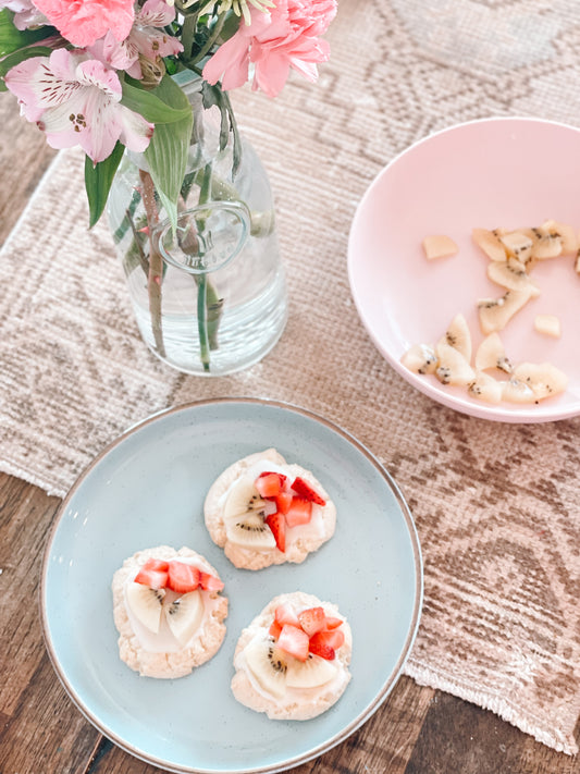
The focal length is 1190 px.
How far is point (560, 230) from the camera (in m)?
0.741
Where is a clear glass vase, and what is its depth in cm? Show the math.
Location: (204, 254)
Opposite edges: (177, 77), (217, 373)
Size in the image = √((217 - 177)² + (373 - 77)²) = 299 px
True size ≈ 16.0 cm
Distance from the camera = focal length × true size / size in the image = 1190 × 16.0 / 299 = 63.7 cm
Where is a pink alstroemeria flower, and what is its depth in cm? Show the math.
Location: (77, 103)
Opposite edges: (15, 66), (147, 145)
Size in the image = √((147 - 15)² + (145 - 66)²) = 154 px
True size ≈ 6.3 cm
Distance from the camera = focal length × true size / size in the image = 1190 × 6.3 / 154 = 48.7 cm
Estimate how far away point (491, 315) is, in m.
0.724
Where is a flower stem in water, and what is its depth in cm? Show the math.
Location: (152, 261)
Opposite edges: (148, 172), (161, 355)
Size in the image = √((161 - 148)² + (355 - 172)²) = 183 px
True size ≈ 9.5 cm
Distance from the camera = focal length × true size / size in the image = 1190 × 9.5 / 183 = 61.8 cm
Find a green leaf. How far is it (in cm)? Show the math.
Location: (170, 148)
Opposite edges: (170, 77), (173, 226)
Size in the image = √((173 - 170)² + (226 - 77)²) = 149 px
True size ≈ 6.4 cm
Distance from the camera = focal length × true size / size in the image = 1190 × 6.4 / 149 = 51.1 cm
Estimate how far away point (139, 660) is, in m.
0.647
